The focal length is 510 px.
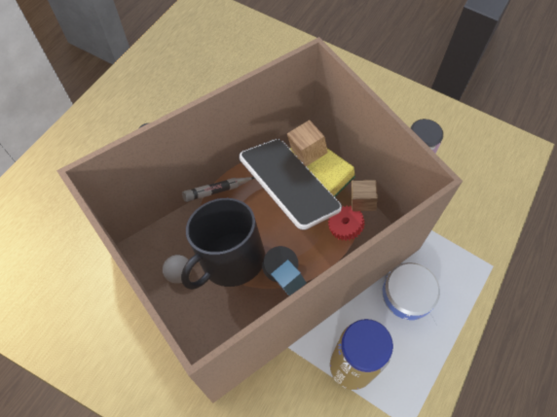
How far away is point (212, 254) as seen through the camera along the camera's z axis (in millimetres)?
637

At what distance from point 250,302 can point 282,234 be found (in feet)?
0.388

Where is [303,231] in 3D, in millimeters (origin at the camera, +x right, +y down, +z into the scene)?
(37, 35, 756)

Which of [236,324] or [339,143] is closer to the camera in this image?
[236,324]

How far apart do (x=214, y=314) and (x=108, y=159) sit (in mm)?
273

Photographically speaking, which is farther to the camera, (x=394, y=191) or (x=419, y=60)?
(x=419, y=60)

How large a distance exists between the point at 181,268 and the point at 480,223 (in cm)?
50.1

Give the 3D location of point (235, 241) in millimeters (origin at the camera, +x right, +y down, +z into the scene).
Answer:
(-62, 48, 741)

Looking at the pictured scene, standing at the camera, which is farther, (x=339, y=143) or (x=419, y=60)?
(x=419, y=60)

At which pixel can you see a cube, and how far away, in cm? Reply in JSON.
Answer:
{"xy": [308, 143], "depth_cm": 69.1}

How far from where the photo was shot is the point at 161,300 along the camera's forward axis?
0.784 meters

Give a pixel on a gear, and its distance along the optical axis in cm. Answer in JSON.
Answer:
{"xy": [349, 227], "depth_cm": 71.1}

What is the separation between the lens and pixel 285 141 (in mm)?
905

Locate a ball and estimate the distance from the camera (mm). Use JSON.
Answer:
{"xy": [174, 268], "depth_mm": 764}

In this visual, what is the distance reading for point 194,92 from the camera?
0.976 metres

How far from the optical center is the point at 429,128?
777 mm

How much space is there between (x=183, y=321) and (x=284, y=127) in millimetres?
355

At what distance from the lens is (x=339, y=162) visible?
720mm

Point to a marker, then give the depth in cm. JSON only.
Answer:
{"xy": [214, 189], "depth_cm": 77.7}

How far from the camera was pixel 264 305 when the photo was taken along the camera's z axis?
2.557ft

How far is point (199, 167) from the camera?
31.59 inches
